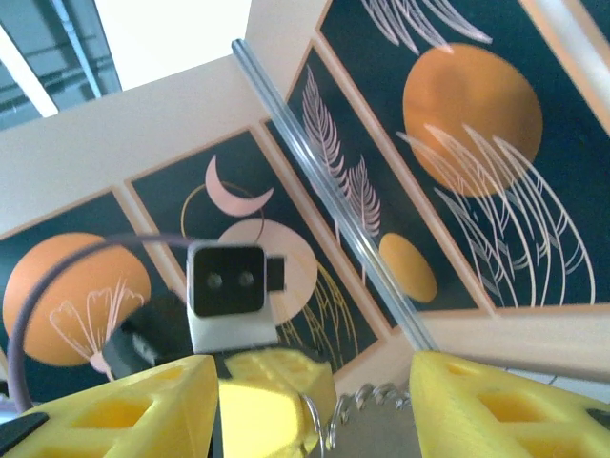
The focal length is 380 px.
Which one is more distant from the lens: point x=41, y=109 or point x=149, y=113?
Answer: Point x=41, y=109
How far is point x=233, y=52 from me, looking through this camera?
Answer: Roughly 37.6 inches
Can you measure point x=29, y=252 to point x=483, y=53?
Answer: Roughly 33.8 inches
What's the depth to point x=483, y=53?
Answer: Roughly 18.4 inches
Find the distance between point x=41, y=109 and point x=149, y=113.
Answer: Roughly 81.9 inches
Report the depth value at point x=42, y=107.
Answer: Roughly 93.2 inches
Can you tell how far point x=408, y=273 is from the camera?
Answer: Roughly 33.9 inches
